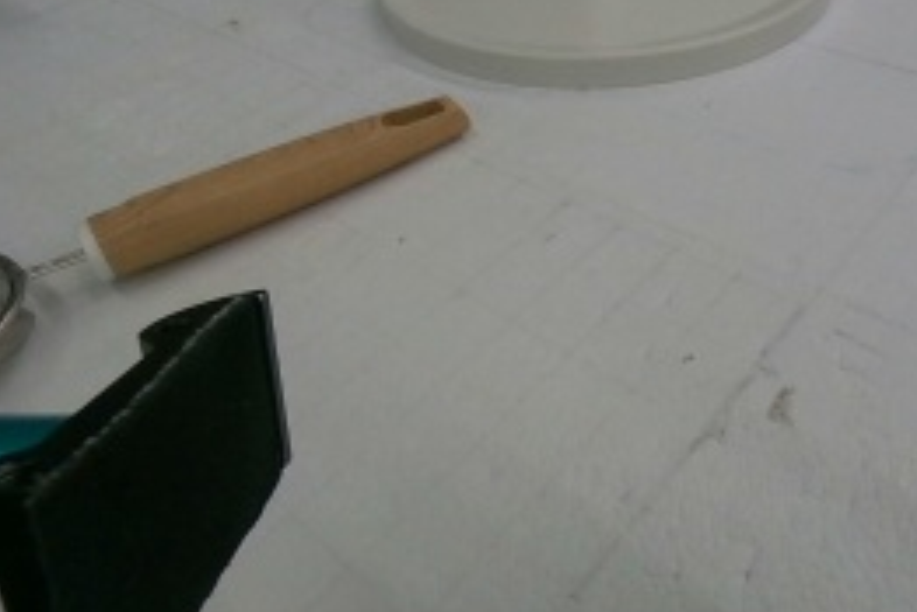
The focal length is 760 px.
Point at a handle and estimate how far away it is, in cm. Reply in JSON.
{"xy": [232, 197], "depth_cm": 22.3}
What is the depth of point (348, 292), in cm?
21.2
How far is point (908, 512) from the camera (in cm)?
15.2
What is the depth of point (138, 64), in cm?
32.7
